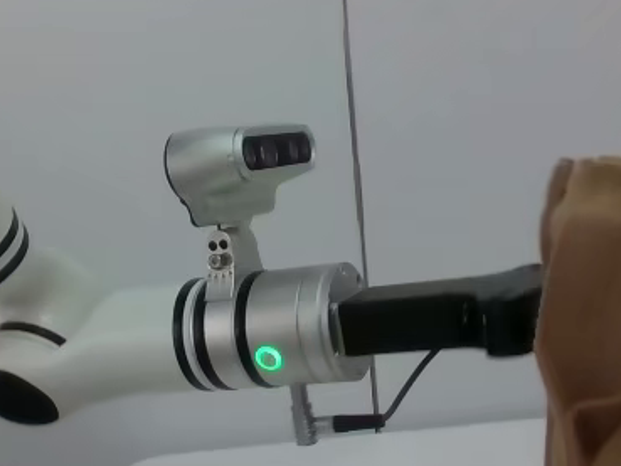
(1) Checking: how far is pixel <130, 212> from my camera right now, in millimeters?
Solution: The camera is 787 millimeters from pixel <130, 212>.
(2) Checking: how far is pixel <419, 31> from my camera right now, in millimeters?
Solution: The camera is 781 millimeters from pixel <419, 31>.
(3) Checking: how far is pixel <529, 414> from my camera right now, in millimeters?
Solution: The camera is 832 millimeters from pixel <529, 414>.
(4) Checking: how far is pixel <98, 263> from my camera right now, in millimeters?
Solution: The camera is 792 millimeters from pixel <98, 263>.
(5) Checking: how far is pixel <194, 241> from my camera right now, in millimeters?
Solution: The camera is 794 millimeters from pixel <194, 241>.
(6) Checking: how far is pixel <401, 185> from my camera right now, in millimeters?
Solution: The camera is 797 millimeters from pixel <401, 185>.
